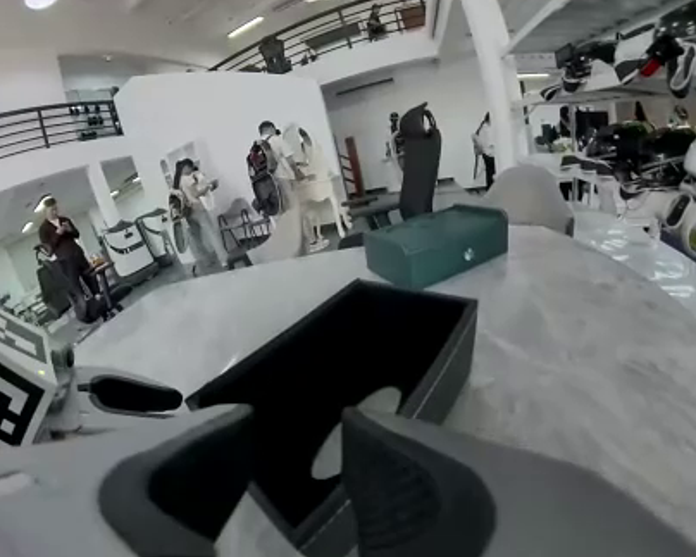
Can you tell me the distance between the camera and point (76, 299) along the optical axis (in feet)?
5.020

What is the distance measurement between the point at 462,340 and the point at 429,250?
0.795 feet

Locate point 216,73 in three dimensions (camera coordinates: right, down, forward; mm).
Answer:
(-1797, -3058, 2894)

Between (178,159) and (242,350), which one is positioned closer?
(242,350)

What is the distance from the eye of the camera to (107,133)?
3.513 metres

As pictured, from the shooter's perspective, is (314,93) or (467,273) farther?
(314,93)

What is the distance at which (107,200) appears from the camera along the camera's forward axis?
11.010 feet

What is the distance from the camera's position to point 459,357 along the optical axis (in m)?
0.186

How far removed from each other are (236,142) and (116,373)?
4.067 m

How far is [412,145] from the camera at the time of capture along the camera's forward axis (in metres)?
1.405

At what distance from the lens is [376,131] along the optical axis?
5.034 m

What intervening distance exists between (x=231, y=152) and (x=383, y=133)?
314.8cm

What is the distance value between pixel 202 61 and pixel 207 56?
1.058 ft

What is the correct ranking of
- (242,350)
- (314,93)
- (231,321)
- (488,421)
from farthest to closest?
(314,93) → (231,321) → (242,350) → (488,421)

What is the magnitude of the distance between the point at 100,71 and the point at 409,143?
6.893 m

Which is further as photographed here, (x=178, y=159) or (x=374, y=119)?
(x=374, y=119)

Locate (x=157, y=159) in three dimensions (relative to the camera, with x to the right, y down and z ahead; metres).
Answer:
(-3.241, -2.133, 3.529)

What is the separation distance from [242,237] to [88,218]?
4333mm

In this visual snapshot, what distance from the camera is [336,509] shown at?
9.2 centimetres

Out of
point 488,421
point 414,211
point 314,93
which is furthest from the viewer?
point 314,93

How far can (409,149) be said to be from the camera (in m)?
1.473

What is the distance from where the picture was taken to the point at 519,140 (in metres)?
1.977

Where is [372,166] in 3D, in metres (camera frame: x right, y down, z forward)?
(0.584, -2.390, 5.388)
